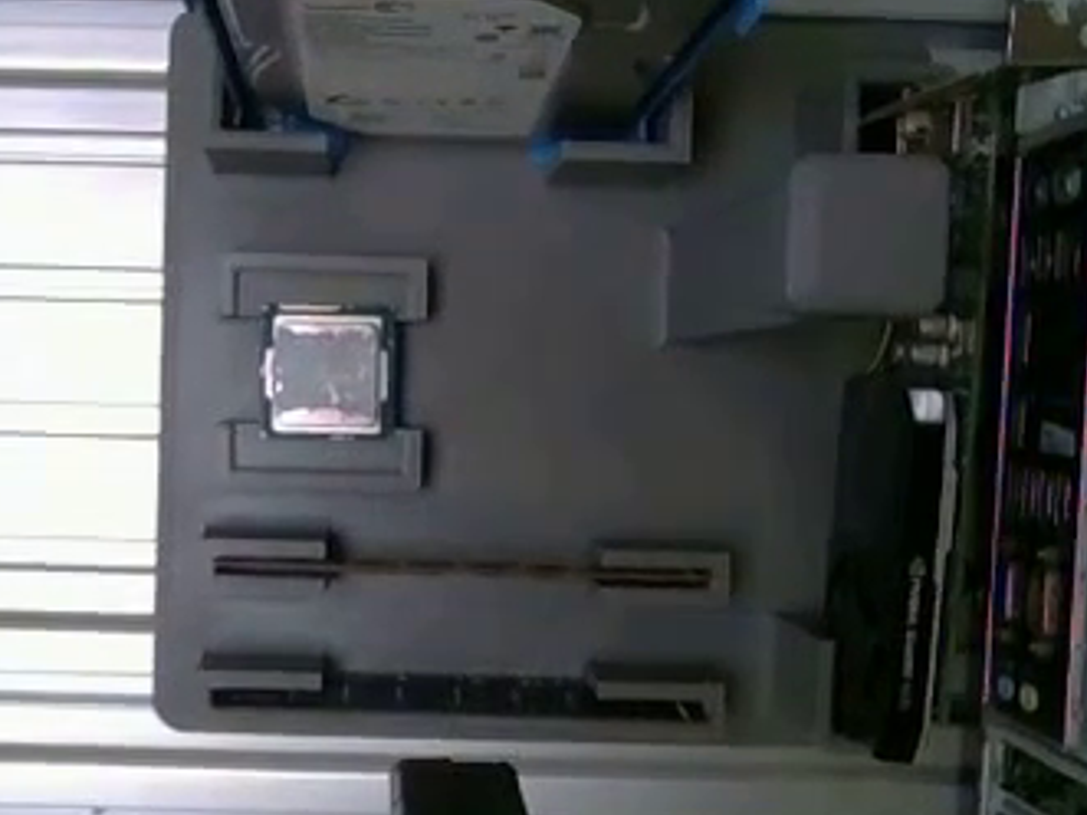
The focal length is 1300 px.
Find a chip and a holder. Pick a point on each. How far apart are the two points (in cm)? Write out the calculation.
Chip: at (323, 372), depth: about 35.7 cm
Holder: at (592, 402), depth: about 36.8 cm
Difference across the image: about 7.6 cm
Depth difference = 36.8 - 35.7 = 1.1 cm
Distance = sqrt(difference across the image^2 + depth difference^2) = sqrt(7.6^2 + 1.1^2) = 7.7 cm
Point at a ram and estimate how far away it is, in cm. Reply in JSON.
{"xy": [461, 570], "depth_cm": 36.8}
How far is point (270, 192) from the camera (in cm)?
36.4
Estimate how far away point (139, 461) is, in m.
0.377
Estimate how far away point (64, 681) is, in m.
0.380
